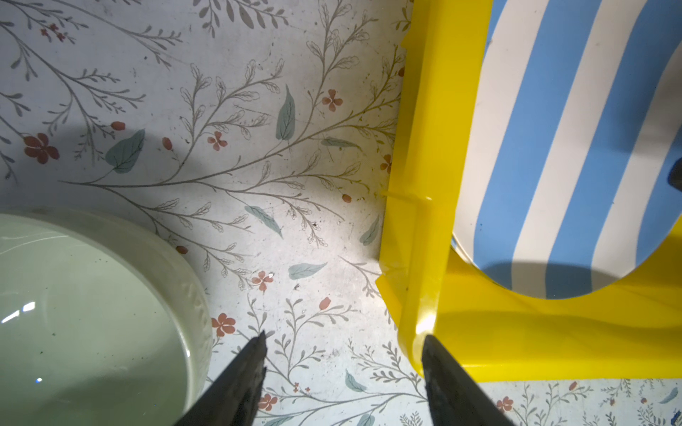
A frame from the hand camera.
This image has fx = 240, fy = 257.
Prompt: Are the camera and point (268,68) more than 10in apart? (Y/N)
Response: N

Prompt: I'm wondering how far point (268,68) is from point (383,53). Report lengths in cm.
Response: Straight line: 8cm.

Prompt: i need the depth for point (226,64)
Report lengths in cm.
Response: Looks like 16cm.

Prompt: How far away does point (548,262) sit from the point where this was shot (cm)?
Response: Close to 17cm.

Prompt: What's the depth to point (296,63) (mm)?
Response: Roughly 170mm.

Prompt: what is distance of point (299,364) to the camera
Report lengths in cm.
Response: I'd estimate 21cm.

